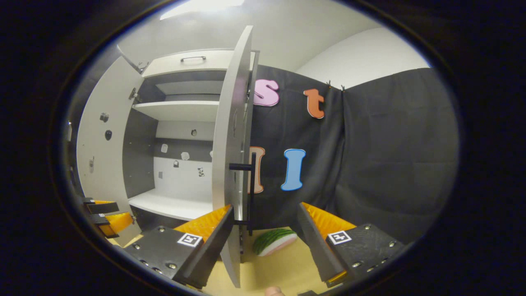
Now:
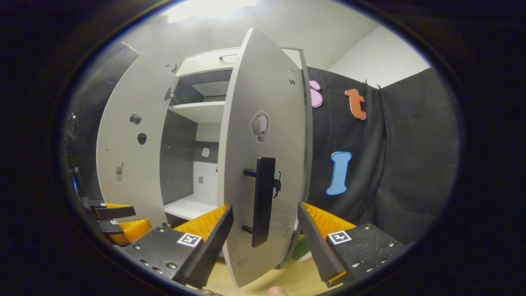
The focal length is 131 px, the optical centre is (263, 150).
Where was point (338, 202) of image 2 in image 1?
[294, 197]
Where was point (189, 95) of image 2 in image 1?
[152, 94]
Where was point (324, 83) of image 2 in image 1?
[284, 83]
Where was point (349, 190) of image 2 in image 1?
[305, 187]
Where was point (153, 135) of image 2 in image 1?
[117, 132]
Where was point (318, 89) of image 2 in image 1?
[275, 89]
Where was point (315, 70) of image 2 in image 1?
[277, 70]
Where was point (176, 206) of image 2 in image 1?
[140, 199]
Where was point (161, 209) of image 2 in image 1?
[126, 202]
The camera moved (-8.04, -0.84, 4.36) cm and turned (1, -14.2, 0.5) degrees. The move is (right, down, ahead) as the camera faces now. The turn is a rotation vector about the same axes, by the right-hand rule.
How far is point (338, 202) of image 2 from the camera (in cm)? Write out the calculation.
Same point in image 1: (294, 197)
Lens distortion: too large to triangulate
Estimated depth ≈ 72.7 cm
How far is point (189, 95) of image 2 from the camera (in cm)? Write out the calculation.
Same point in image 1: (152, 94)
Lens distortion: too large to triangulate
Estimated depth ≈ 48.8 cm
